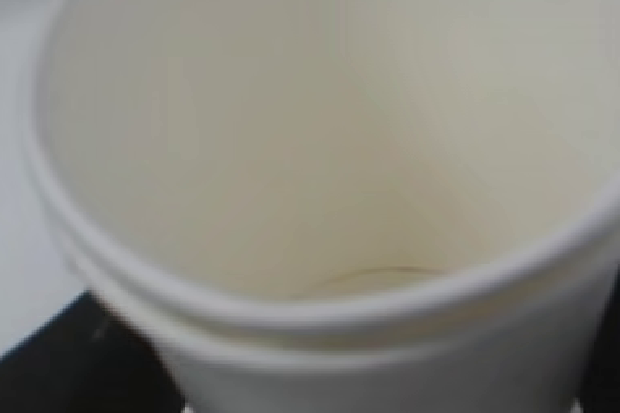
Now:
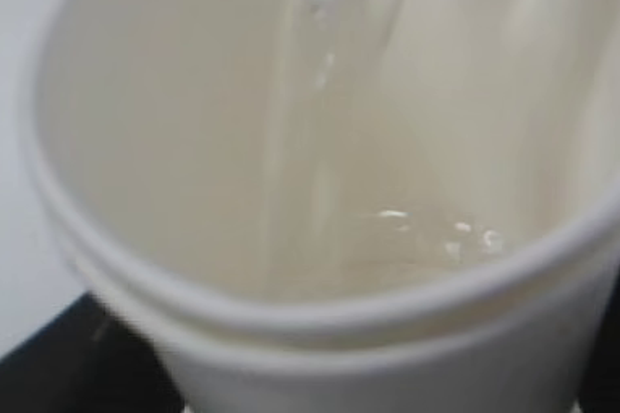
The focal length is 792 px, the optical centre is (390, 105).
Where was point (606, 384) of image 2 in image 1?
on the gripper
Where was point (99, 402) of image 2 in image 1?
on the gripper
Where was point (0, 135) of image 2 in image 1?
out of view
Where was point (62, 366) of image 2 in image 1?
on the gripper
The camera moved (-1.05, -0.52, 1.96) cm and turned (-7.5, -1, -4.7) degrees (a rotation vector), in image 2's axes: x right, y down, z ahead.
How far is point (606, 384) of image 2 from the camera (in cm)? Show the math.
Same point in image 1: it moves with the camera, so can't triangulate
Depth ≈ 10.5 cm
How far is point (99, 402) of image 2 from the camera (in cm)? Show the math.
Same point in image 1: it moves with the camera, so can't triangulate
Depth ≈ 8.0 cm
